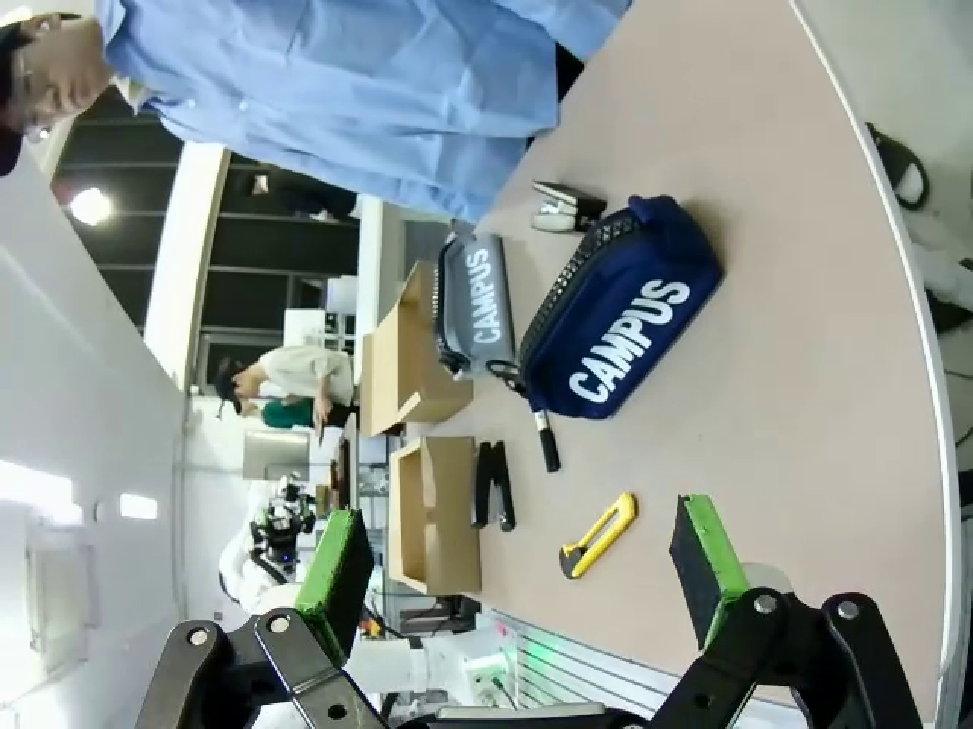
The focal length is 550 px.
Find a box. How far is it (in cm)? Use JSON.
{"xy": [434, 542], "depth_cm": 79.0}
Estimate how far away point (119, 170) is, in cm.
516.6
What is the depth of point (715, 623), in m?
0.10
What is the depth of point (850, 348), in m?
0.26
